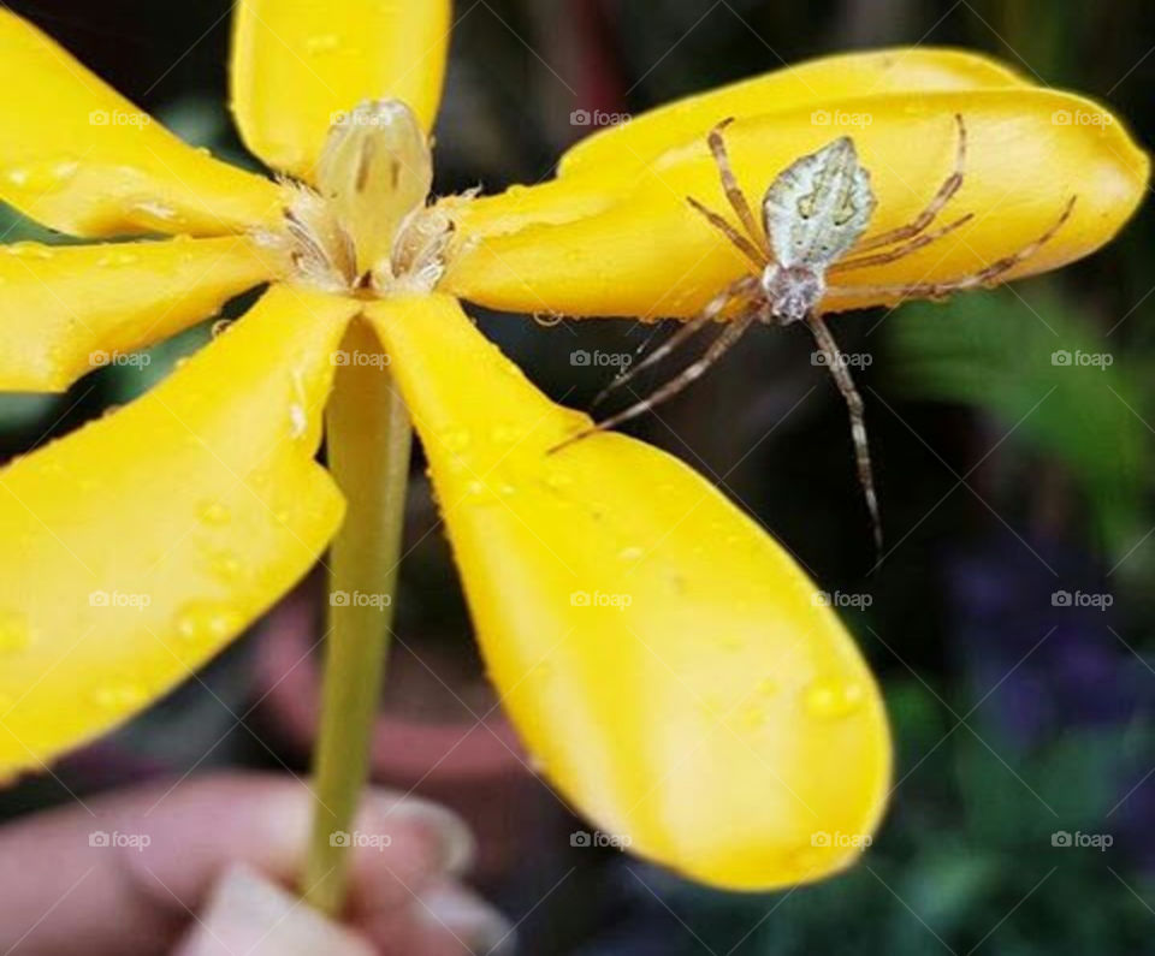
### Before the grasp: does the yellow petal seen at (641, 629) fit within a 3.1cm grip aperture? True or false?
True.

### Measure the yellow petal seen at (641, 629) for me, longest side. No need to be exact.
About 4cm.

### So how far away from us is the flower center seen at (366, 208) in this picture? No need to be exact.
About 18cm.

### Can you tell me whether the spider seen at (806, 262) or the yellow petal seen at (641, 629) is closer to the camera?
The yellow petal.

